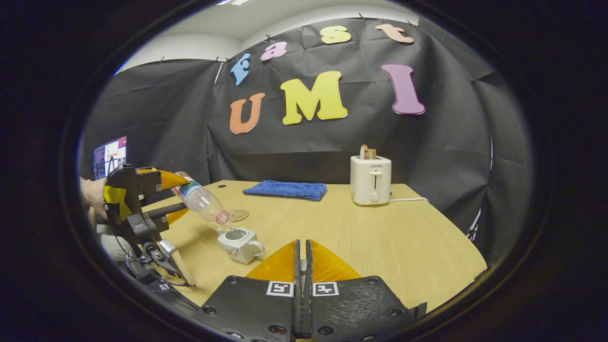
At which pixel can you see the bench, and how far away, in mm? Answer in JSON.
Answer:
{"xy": [380, 237], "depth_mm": 279}

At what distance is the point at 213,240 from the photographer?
0.938 feet

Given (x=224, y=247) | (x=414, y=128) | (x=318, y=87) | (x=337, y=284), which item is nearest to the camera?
(x=337, y=284)

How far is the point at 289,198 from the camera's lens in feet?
1.919

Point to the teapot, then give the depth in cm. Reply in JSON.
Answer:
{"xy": [240, 243], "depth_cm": 20.3}

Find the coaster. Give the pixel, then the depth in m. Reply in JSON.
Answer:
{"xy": [237, 215], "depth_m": 0.428}

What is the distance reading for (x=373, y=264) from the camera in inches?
7.83

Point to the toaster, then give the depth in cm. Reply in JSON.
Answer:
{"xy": [371, 179], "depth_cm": 43.0}

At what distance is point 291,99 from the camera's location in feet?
2.398

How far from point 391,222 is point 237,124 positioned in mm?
1051

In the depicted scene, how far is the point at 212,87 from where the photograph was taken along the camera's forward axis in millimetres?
998

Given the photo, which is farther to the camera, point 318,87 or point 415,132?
point 318,87

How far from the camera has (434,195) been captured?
508 mm

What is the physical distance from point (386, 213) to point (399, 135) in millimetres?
389

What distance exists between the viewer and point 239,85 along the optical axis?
896 mm

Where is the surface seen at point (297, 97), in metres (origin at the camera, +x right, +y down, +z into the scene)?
(-0.051, -0.473, 0.714)

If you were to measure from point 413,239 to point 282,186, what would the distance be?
22.11 inches

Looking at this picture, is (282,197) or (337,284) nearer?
(337,284)

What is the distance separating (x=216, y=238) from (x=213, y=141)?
101.8cm

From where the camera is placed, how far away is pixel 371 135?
59.0 cm

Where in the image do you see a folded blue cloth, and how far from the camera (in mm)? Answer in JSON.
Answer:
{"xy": [287, 189], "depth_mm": 624}

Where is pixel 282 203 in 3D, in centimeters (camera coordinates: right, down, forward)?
(-8.8, 11.7, 53.8)

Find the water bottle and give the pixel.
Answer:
[202, 202]
